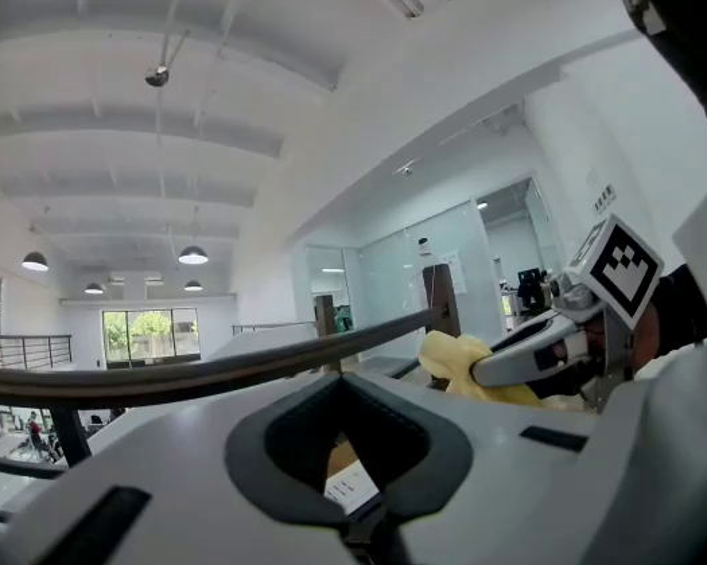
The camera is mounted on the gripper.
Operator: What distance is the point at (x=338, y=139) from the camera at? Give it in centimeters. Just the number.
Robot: 183.1
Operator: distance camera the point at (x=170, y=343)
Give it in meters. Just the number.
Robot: 4.630
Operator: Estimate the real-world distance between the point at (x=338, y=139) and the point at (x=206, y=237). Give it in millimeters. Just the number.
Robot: 4105
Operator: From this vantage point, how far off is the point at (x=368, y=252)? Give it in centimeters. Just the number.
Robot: 420.8
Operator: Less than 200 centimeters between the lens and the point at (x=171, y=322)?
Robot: no
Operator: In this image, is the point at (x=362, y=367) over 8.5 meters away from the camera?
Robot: no
